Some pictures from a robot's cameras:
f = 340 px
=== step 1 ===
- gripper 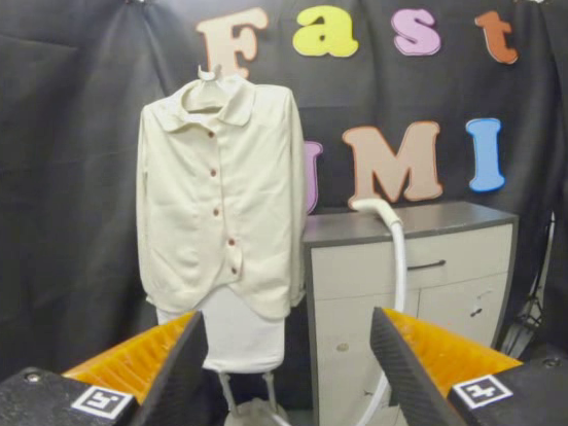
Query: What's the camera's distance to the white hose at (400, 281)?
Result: 655 millimetres from the camera.
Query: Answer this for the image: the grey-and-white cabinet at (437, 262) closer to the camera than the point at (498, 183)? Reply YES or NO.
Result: YES
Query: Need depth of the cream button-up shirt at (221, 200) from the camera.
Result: The cream button-up shirt at (221, 200) sits about 756 millimetres away.
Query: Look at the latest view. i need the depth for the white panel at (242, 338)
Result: Close to 776 millimetres.
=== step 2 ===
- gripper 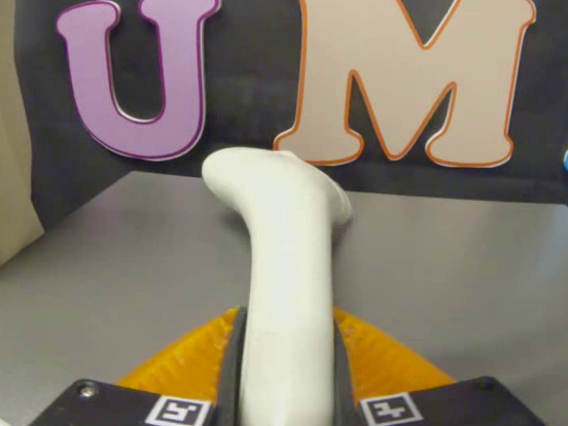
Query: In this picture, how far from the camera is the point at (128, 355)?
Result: Roughly 140 millimetres from the viewpoint.
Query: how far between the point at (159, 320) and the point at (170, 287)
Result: That's roughly 32 millimetres.
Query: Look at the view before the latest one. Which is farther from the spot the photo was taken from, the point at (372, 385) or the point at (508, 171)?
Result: The point at (508, 171), I'd say.
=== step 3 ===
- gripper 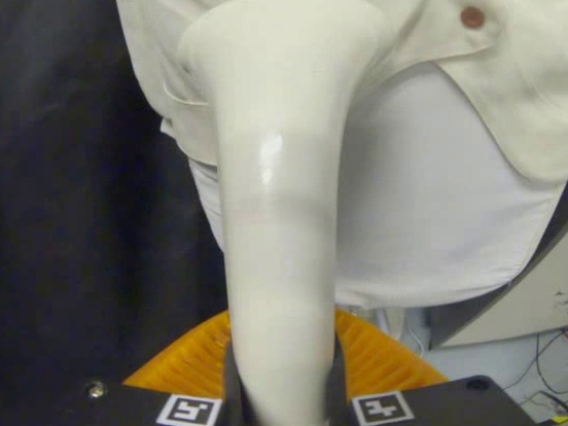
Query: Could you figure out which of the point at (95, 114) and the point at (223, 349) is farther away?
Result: My answer is the point at (95, 114).
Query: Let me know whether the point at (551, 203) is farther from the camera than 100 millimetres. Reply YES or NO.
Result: YES
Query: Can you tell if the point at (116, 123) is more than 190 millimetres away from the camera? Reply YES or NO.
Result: YES
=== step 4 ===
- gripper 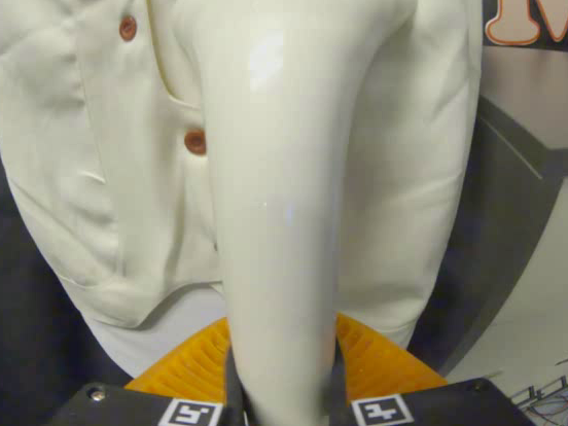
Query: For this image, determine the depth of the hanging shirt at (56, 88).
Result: Looks like 172 millimetres.
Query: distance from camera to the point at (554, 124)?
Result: The camera is 126 millimetres from the point at (554, 124).
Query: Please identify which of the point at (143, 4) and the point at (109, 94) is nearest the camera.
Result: The point at (143, 4) is nearer.
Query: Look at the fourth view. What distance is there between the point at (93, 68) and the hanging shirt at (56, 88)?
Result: It comes to 41 millimetres.
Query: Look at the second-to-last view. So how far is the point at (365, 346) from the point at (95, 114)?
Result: They're about 374 millimetres apart.
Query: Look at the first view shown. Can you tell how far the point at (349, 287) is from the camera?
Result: Depth: 733 millimetres.
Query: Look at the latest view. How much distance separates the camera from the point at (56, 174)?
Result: 215 millimetres.
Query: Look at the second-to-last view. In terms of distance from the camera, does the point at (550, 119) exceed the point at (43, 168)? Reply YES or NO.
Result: NO
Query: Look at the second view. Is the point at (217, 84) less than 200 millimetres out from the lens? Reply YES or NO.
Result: NO
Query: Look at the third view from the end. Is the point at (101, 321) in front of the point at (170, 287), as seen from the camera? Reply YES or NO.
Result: YES
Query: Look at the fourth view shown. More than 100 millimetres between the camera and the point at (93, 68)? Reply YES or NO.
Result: YES
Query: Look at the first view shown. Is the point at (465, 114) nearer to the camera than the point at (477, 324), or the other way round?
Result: The point at (477, 324) is in front.
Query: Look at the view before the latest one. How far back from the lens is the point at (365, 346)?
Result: I'd say 111 millimetres.
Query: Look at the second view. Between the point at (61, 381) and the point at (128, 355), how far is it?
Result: It's about 41 millimetres.
